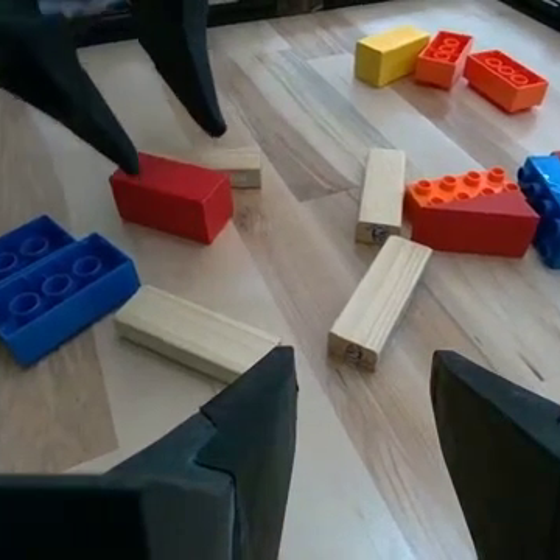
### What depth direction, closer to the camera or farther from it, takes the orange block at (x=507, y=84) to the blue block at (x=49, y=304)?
closer

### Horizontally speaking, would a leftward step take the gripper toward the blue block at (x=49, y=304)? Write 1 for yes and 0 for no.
1

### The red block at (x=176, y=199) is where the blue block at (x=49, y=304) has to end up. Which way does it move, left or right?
right

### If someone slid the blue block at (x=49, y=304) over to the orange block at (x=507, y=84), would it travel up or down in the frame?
up

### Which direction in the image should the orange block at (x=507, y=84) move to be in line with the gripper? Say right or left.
left

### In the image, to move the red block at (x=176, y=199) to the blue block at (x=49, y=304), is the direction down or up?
down

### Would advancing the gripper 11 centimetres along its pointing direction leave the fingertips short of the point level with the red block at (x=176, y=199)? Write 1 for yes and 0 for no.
1

